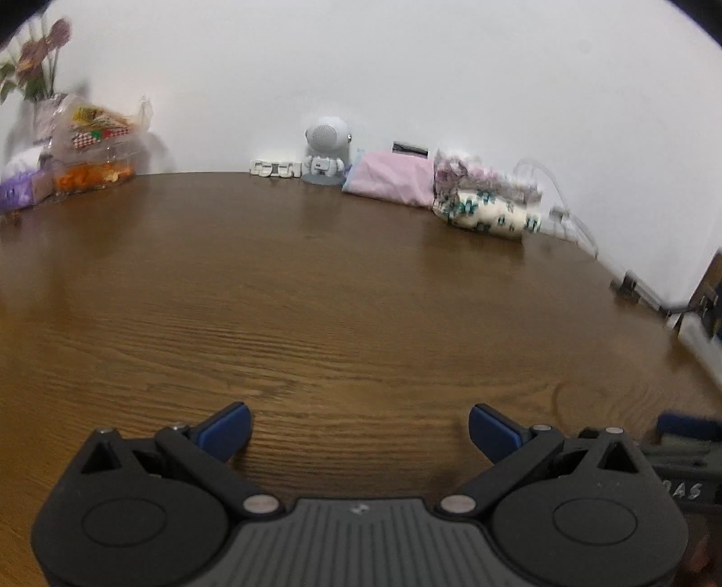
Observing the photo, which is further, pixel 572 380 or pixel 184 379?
pixel 572 380

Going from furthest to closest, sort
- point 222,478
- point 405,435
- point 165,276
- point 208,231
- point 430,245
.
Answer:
point 430,245 → point 208,231 → point 165,276 → point 405,435 → point 222,478

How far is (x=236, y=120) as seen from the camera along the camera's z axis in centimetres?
55.4

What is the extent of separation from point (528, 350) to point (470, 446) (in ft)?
0.388

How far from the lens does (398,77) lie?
517mm

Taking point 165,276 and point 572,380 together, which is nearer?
point 572,380

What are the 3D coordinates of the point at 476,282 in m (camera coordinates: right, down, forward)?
(0.117, -0.045, 0.327)

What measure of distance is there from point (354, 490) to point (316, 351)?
0.095 meters

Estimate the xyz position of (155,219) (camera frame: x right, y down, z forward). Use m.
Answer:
(-0.263, -0.138, 0.358)

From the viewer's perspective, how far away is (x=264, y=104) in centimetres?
54.1

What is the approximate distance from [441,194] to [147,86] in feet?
2.172

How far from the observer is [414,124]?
57.4 centimetres

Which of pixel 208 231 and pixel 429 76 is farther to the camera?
pixel 429 76

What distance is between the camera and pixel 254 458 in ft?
0.462

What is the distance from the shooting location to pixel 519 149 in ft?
1.937

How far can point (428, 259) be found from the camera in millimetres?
354

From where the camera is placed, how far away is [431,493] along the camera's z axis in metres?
0.139

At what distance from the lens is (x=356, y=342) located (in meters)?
0.221

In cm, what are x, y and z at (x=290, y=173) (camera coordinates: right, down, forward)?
(-13.5, -29.4, 59.0)

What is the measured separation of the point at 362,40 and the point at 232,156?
1.159ft

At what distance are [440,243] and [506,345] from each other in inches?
7.78

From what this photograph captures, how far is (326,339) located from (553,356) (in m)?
0.180

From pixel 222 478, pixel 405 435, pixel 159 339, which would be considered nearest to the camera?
pixel 222 478
